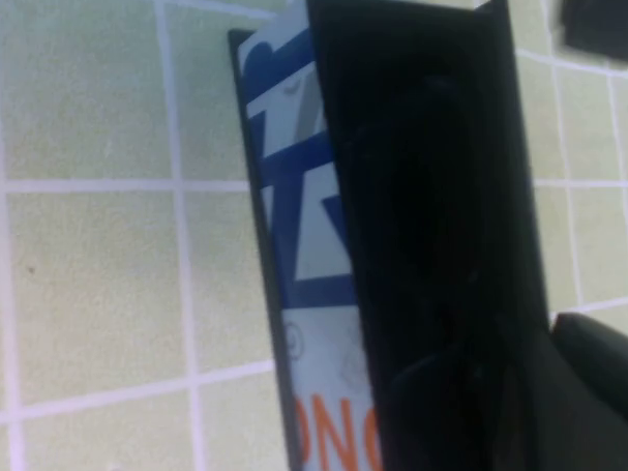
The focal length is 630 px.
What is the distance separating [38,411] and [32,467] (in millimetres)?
12

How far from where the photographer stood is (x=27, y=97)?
141mm

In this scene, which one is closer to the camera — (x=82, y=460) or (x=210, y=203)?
(x=82, y=460)

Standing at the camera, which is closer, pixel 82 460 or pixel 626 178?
pixel 82 460

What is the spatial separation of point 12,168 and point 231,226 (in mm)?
53

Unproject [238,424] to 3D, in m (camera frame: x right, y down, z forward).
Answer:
(-0.019, 0.048, 0.160)

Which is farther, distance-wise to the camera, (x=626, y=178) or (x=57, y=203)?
(x=626, y=178)

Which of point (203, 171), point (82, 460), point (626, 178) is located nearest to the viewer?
point (82, 460)

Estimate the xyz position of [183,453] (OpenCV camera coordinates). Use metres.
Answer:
(-0.031, 0.053, 0.151)

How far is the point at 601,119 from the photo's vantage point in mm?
259

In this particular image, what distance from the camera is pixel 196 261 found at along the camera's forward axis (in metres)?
0.16

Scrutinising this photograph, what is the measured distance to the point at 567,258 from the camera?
0.773ft

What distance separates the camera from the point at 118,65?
15.3 cm

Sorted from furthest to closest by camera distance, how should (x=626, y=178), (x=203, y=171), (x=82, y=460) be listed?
(x=626, y=178)
(x=203, y=171)
(x=82, y=460)

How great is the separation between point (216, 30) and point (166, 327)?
79 millimetres

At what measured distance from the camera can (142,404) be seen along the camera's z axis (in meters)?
0.15

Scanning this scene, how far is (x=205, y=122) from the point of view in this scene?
0.16m

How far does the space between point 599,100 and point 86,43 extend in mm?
203

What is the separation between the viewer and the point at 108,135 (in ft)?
0.49

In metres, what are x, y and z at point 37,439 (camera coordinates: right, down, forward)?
(-0.059, 0.044, 0.134)

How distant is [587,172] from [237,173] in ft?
0.50

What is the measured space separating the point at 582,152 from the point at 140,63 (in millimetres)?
175

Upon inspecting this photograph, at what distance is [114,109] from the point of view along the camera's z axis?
5.94 inches
